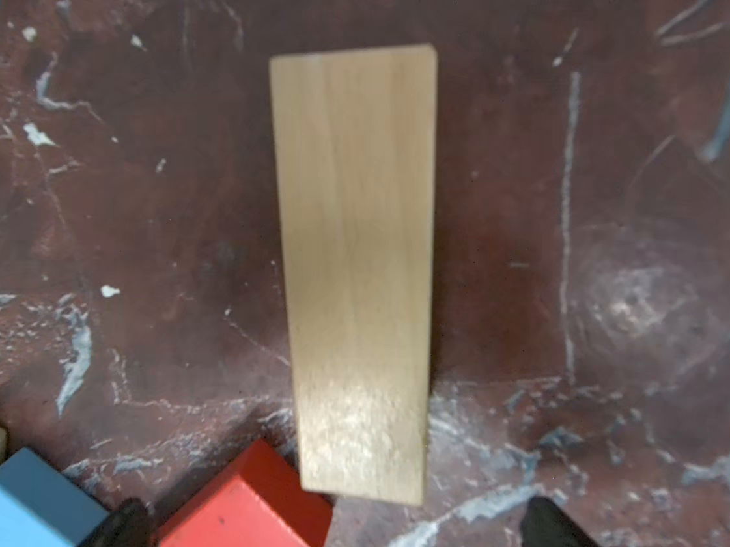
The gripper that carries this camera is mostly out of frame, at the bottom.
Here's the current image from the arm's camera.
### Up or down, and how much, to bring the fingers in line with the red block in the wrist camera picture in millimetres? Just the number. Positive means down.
24

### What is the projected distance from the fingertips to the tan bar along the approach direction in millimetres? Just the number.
15

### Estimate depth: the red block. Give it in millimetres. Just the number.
116

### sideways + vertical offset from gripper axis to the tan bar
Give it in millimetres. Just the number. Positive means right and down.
4, -49

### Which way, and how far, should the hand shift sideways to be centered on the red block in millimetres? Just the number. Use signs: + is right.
-27

